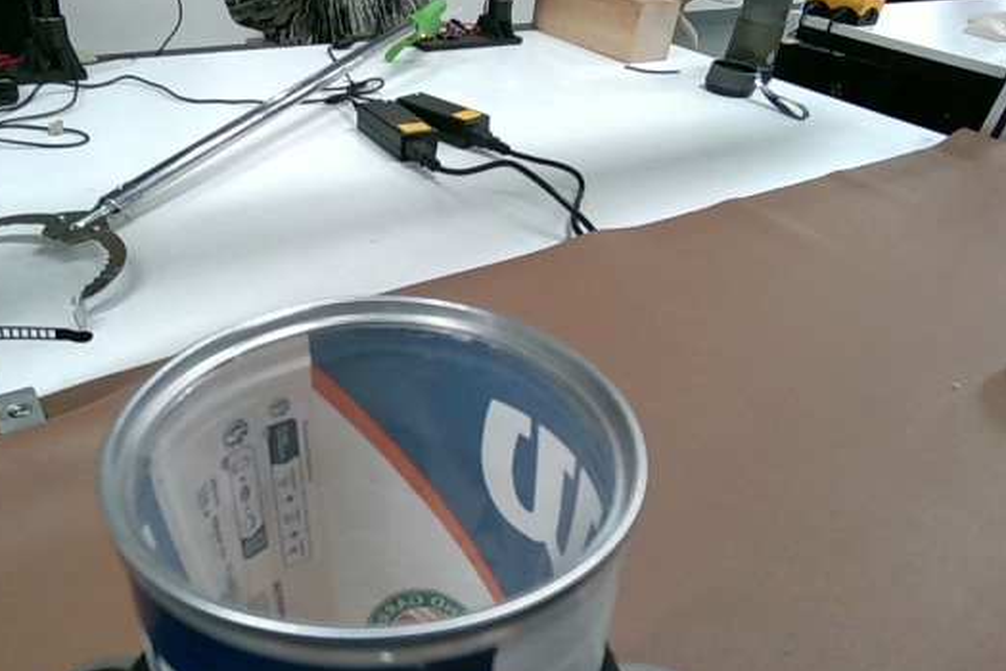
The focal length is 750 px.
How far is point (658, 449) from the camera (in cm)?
41.6
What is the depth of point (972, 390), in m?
0.492
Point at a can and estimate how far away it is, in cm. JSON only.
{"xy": [374, 499], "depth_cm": 16.2}
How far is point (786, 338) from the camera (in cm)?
52.2
